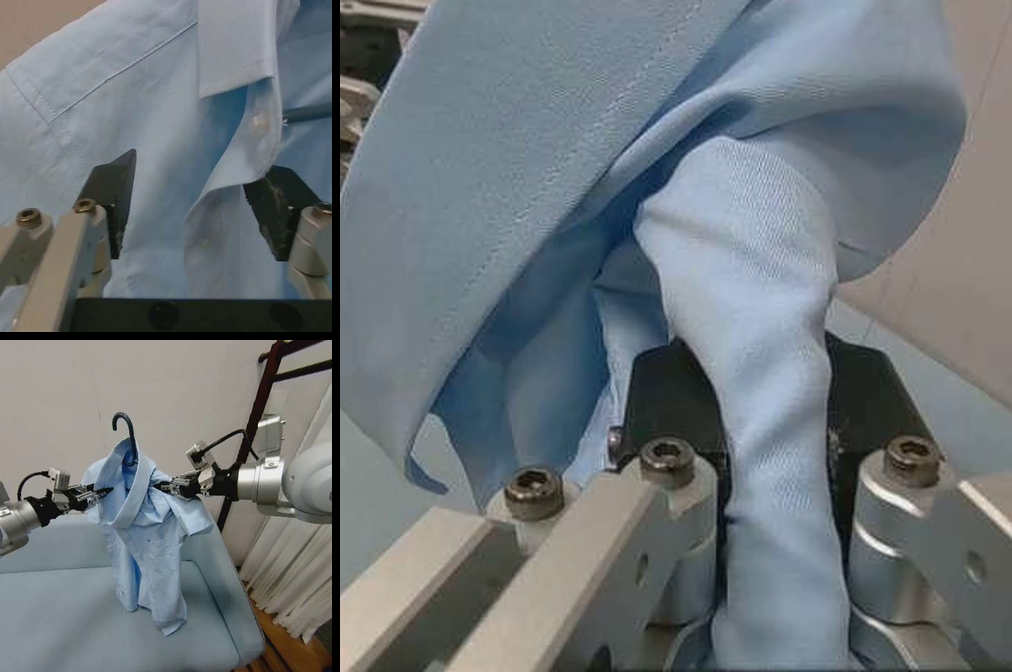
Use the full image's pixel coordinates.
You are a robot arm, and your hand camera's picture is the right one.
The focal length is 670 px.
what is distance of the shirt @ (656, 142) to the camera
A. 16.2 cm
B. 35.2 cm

A

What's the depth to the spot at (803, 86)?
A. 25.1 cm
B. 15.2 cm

B

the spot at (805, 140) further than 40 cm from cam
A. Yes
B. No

B

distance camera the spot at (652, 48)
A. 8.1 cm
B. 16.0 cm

B

